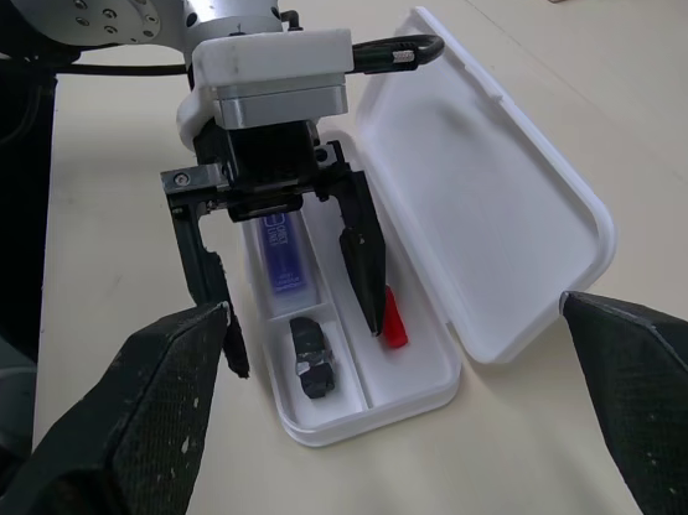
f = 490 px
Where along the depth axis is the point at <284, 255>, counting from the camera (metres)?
0.271

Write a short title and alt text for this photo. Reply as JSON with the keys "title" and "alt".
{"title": "Robot Gripper Over an Open Case", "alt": "A robot gripper with black fingers reaches over an open white case holding a few small items on a pale table."}

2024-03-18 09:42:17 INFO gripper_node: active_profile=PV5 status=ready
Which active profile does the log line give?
The active profile in the log line is PV5.

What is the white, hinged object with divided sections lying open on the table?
A white compartment case

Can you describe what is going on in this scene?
A robot gripper with two thin black fingers is positioned over an open white case on a pale tabletop. The case is divided into compartments with a few small objects inside, and its lid lies open to the right. Two dark gripper fingers also show at the lower left and right edges of the photo.

